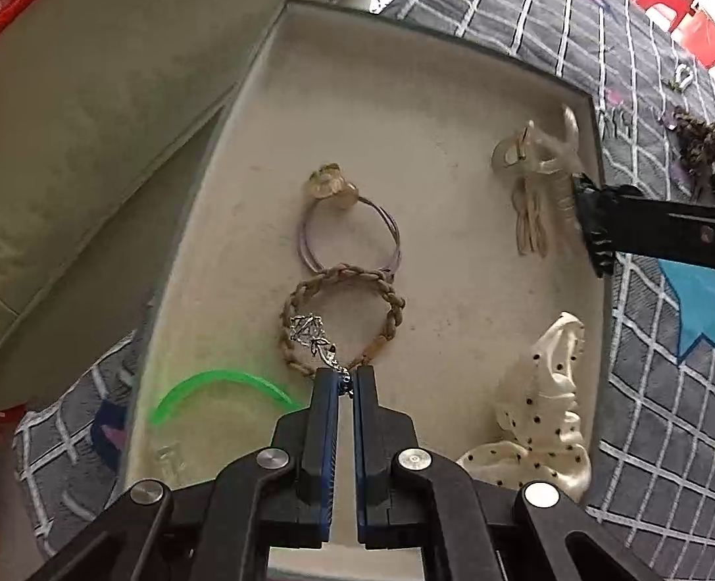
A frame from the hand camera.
For the surface at [157, 455] and the surface at [549, 289], which is farther from the camera?
The surface at [549, 289].

What is the direct line distance between the surface at [500, 335] and the surface at [294, 206]?
4.9 in.

Calculate the distance from the surface at [278, 243] to the surface at [357, 212].
1.7 in.

Estimate the camera's range to the surface at [278, 243].
7.5 in.

What distance is the surface at [357, 212] from the camera at?
7.9 in.

Report the depth value at the surface at [500, 335].
7.8 in.

Which of the two, the surface at [294, 206] or the surface at [511, 394], is further from the camera?
The surface at [294, 206].

Calculate the distance from the surface at [511, 394] to the surface at [549, 289].
3.4 in.

